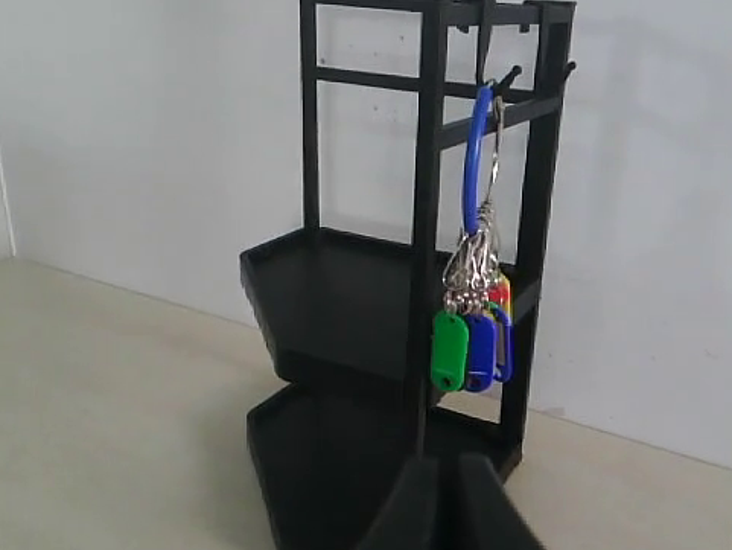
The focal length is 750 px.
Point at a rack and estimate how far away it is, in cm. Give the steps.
Pixel: (343, 302)
Opposite edges: (241, 265), (538, 305)
Apparent size = sqrt((538 - 241)^2 + (305 - 265)^2) = 300 px
True size ≈ 24.5 cm
Distance from the camera = focal length * true size / apparent size = 750 * 24.5 / 300 = 61.2 cm
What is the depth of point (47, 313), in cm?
93.5
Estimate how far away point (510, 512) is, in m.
0.097
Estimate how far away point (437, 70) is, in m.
0.364
